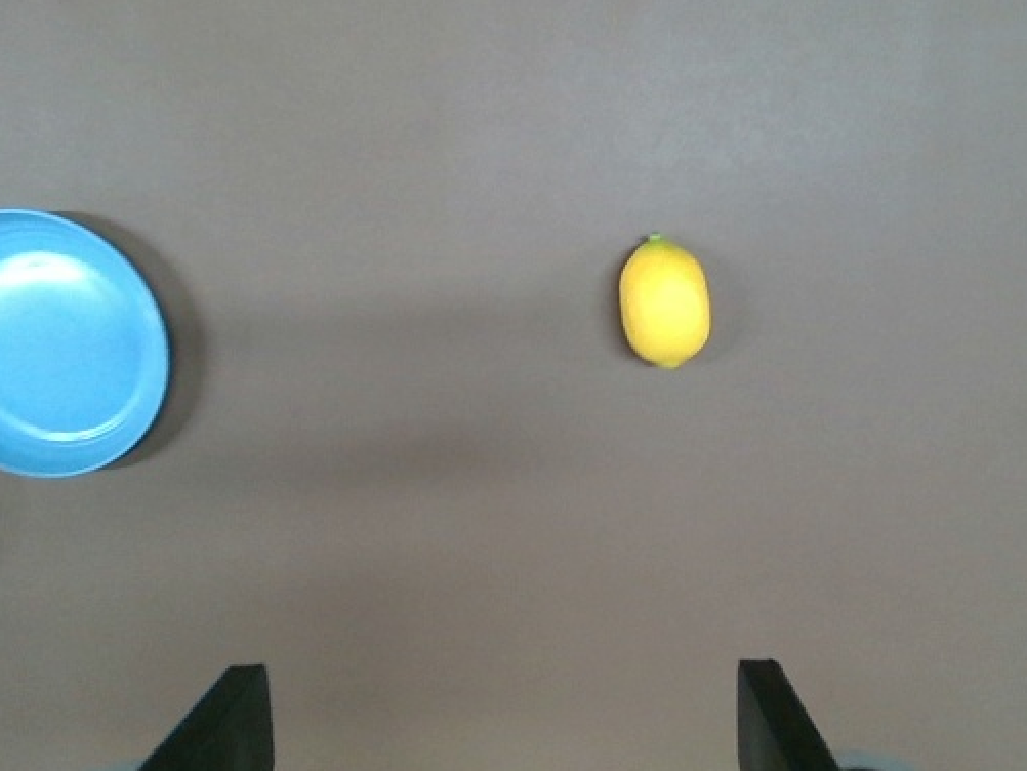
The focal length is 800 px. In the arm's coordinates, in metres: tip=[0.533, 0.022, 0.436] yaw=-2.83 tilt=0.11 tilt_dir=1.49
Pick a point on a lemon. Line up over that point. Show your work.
Lemon: at (665, 288)
Going straight down, the gripper lands at: (562, 339)
Gap right in the image: about 0.069 m
Gap up in the image: about 0.044 m
Image right, in the arm's axes = (cos(yaw), sin(yaw)) = (cos(-2.83), sin(-2.83)) = (-0.952, -0.307)
Image up, in the arm's axes = (-sin(yaw), cos(yaw)) = (0.307, -0.952)
Move = gap right * image right + gap up * image up = 0.069 * (-0.952, -0.307) + 0.044 * (0.307, -0.952) = (-0.052, -0.063) m
New position = tip + move = (0.533, 0.022) + (-0.052, -0.063) = (0.481, -0.041) m
Length of the move = sqrt((-0.052)^2 + (-0.063)^2) = 0.082 m
Lined up before the move (within 0.02 m)? 0.082 >= 0.02, so no
